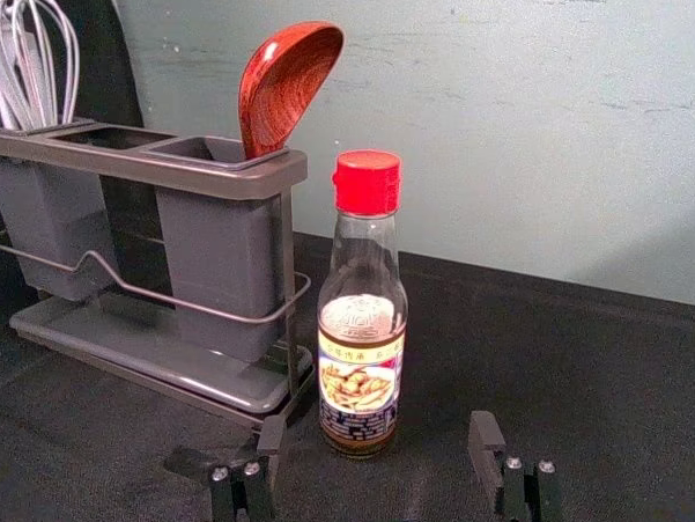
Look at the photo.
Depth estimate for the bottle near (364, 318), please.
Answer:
Depth: 22.4 centimetres.
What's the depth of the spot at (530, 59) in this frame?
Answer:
Looks like 65.7 centimetres.
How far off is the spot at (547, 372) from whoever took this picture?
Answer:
Estimated at 35.3 centimetres.
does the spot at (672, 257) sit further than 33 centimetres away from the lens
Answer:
yes
